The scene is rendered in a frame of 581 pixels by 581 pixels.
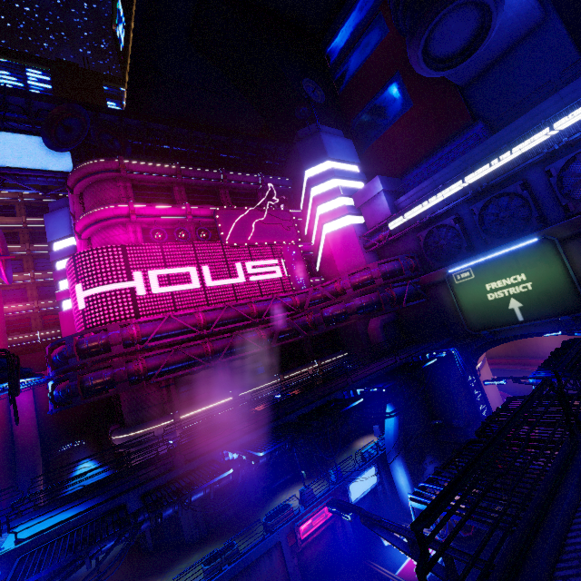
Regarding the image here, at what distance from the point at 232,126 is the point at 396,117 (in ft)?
144

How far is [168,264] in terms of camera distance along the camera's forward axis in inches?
1003

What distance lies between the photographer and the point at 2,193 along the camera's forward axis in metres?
45.0

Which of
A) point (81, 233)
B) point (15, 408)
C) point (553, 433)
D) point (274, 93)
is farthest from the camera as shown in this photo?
point (274, 93)

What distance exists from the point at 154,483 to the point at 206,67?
210 ft

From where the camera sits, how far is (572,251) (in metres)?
19.2

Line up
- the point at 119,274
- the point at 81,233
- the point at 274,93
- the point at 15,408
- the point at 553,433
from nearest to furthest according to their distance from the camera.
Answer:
the point at 553,433, the point at 15,408, the point at 119,274, the point at 81,233, the point at 274,93

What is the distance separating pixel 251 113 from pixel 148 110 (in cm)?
2150

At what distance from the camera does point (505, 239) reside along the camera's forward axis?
2375 cm

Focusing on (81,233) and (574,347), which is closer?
(574,347)

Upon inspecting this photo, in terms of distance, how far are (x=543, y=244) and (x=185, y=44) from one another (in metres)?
58.4

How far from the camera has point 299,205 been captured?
126ft

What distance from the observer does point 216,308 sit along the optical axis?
25.3 meters

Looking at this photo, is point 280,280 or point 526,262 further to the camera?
point 280,280

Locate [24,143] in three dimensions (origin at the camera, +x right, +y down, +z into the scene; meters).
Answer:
(-26.53, -14.60, 28.92)

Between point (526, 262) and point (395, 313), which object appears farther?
point (395, 313)

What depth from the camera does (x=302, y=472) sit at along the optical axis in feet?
75.0

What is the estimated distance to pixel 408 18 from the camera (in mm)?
21531

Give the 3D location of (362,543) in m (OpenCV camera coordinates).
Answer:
(5.69, 19.94, 22.91)

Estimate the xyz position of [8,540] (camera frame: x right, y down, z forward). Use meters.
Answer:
(-9.78, 8.68, 10.08)

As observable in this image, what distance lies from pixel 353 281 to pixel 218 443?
18808 millimetres

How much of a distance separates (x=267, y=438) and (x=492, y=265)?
20.7 metres

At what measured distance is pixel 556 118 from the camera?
19.4m
